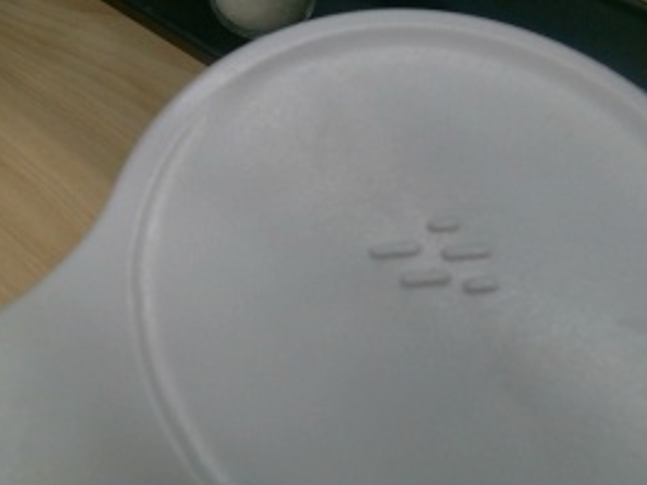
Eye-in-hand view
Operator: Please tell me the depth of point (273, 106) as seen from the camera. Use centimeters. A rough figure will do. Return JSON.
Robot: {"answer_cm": 8}
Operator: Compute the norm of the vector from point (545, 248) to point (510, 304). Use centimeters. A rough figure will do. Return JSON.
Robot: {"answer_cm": 1}
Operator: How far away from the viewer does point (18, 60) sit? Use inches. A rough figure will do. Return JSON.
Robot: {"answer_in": 11}
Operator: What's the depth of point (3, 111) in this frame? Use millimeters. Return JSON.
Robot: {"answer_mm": 275}
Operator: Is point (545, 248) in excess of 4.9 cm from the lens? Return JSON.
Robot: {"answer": true}
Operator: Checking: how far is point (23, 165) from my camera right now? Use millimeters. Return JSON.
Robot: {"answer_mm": 263}
